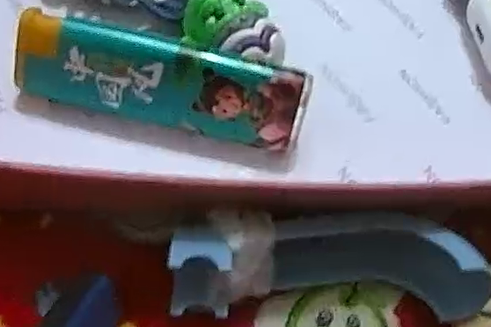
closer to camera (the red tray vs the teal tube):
the red tray
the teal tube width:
0.9 inches
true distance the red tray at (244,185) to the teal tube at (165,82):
1.7 inches
